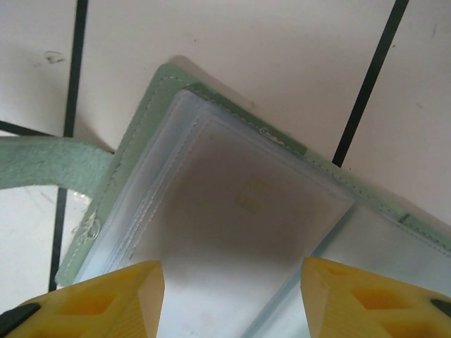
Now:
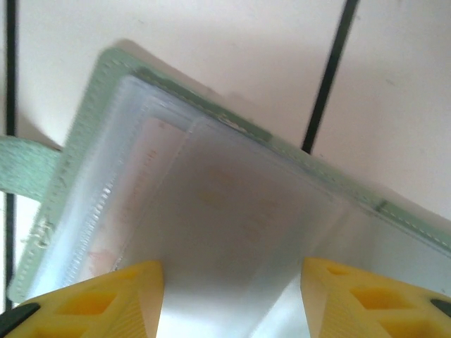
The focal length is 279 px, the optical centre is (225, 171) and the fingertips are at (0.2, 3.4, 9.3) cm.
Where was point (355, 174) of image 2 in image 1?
[381, 187]
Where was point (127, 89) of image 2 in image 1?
[181, 102]
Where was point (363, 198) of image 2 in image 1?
[387, 211]
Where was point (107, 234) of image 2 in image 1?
[150, 230]
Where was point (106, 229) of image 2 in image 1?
[151, 226]
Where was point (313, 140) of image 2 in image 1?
[345, 154]
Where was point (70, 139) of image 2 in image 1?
[123, 143]
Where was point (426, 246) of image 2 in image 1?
[442, 254]
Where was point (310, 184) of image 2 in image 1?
[339, 194]
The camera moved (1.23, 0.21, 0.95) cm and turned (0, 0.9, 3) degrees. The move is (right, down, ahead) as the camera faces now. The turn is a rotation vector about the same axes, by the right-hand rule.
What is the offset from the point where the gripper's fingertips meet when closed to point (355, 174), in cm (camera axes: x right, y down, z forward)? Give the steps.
Match in image 1: (381, 187)
Lens distortion: small
Without the rotation = (381, 187) rotated by (0, -0.9, -3) degrees = (376, 179)
Shift in x = 376 − 355 = 21 px
Pixels from centre = 376 − 225 = 151 px
Depth = (focal length × move right − pixels from centre × move ahead) / shift = (279 × 1.23 − 151 × 0.95) / 21 = (343.17 − 143.45) / 21 = 199.72 / 21 = 9.5 cm
Right of the camera = (x − centre x) × depth / focal length = (355 − 225) × 9.5 / 279 = 4.4 cm
Down from the camera = (y − centre y) × depth / focal length = (174 − 171) × 9.5 / 279 = 0.1 cm
Offset = (right, down, depth) − fingertips = (4.4, 0.1, 9.5) − (0.2, 3.4, 9.3) = (4.2, -3.3, 0.2) cm
Would closing now pinch that exact spot? no
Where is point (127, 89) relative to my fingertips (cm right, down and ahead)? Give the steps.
Match in image 1: (181, 102)
Lens distortion: small
Without the rotation = (181, 102) rotated by (0, -0.9, -3) degrees = (173, 104)
Shift in x = 173 − 127 = 46 px
Pixels from centre = 173 − 225 = -52 px
Depth = (focal length × move right − pixels from centre × move ahead) / shift = (279 × 1.23 − (-52) × 0.95) / 46 = (343.17 − (-49.4)) / 46 = 392.57 / 46 = 8.5 cm
Right of the camera = (x − centre x) × depth / focal length = (127 − 225) × 8.5 / 279 = -3.0 cm
Down from the camera = (y − centre y) × depth / focal length = (89 − 171) × 8.5 / 279 = -2.5 cm
Offset = (right, down, depth) − fingertips = (-3.0, -2.5, 8.5) − (0.2, 3.4, 9.3) = (-3.2, -5.9, -0.8) cm
Would closing now pinch that exact spot? no
